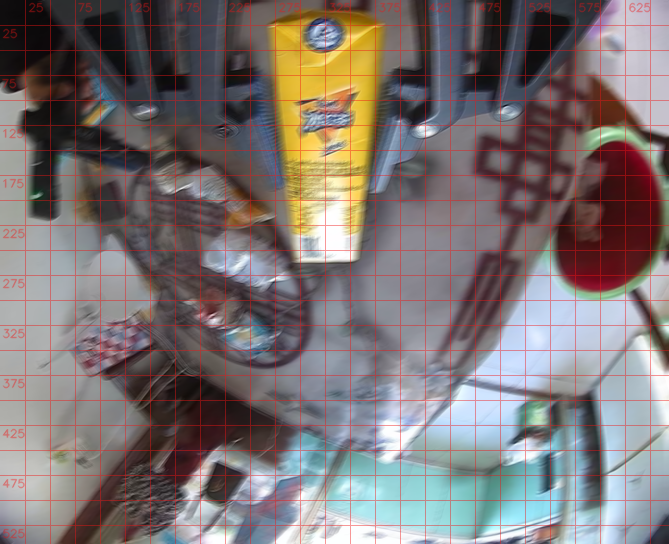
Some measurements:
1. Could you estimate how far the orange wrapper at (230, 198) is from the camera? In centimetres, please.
30.3 cm
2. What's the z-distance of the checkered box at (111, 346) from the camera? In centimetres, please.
64.1 cm
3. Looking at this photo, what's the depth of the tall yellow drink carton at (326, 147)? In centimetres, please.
9.2 cm
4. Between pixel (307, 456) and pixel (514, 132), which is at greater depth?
pixel (307, 456)
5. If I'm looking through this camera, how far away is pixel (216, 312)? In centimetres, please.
40.6 cm
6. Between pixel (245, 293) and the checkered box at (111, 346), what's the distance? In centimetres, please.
62.4 cm
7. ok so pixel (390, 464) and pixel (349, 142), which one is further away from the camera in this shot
pixel (390, 464)
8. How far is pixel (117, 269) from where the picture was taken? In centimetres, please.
49.1 cm
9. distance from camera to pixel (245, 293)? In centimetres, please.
41.9 cm
